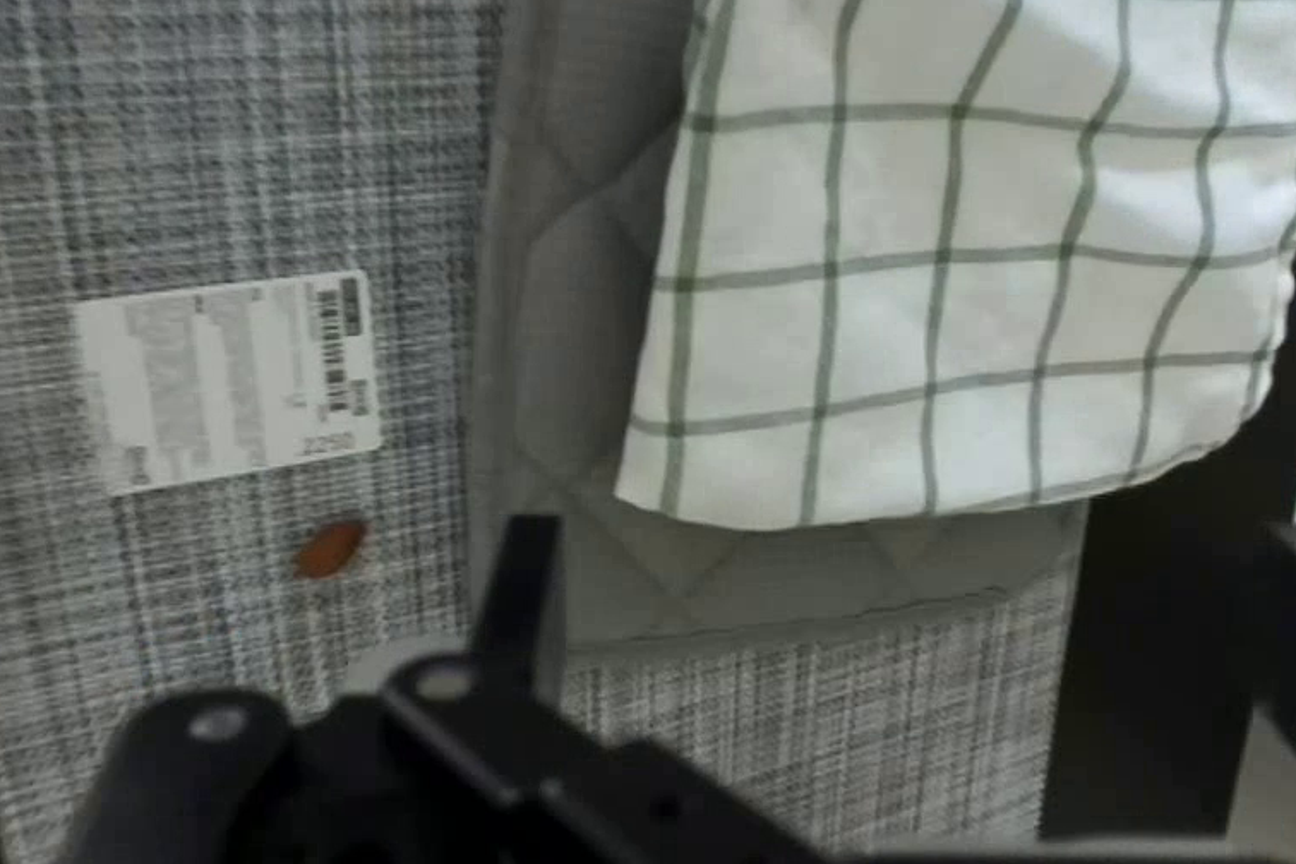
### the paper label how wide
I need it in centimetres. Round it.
~4 cm

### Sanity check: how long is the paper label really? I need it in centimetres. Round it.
~6 cm

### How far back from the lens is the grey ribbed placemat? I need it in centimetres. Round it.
~25 cm

